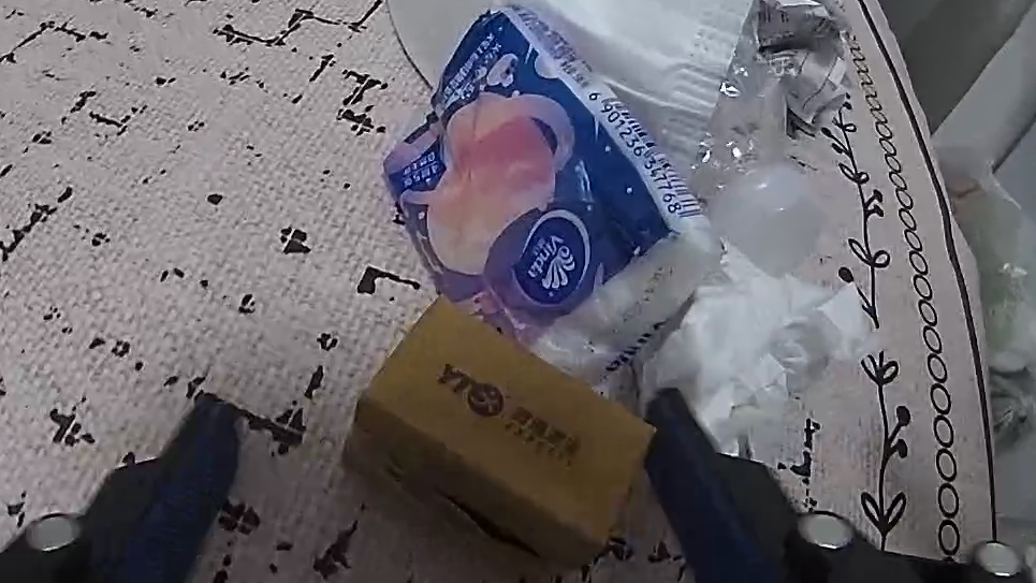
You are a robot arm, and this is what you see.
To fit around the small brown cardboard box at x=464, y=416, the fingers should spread 29 millimetres.
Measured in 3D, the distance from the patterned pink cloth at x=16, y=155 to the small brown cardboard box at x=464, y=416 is 142 millimetres.
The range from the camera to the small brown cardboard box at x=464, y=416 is 102 millimetres.
